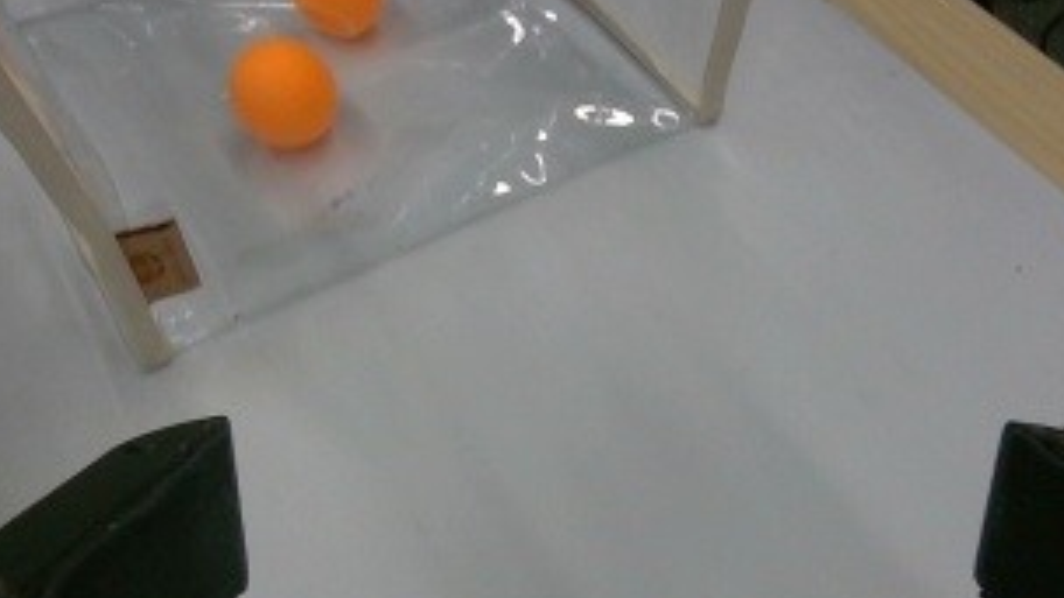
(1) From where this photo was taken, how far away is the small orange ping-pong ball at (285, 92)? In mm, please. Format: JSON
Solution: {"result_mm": 286}
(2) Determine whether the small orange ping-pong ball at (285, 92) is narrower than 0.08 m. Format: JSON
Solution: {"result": true}
